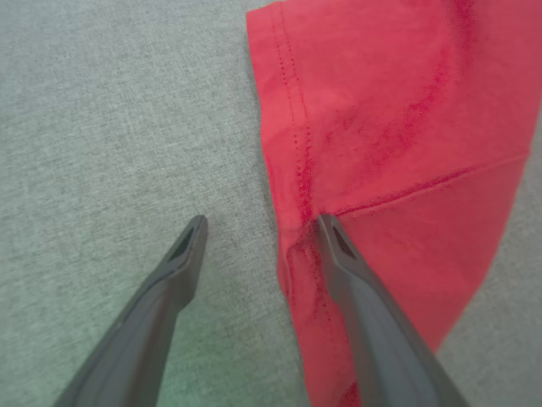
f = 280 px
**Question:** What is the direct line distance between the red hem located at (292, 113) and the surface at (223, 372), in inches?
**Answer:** 4.1 inches.

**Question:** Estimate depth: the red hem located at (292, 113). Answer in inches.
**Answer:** 4.8 inches.

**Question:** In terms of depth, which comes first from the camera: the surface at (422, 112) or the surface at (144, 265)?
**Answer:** The surface at (144, 265).

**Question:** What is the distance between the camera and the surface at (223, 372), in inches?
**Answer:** 3.4 inches.

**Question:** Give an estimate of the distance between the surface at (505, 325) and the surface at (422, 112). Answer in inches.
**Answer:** 3.8 inches.

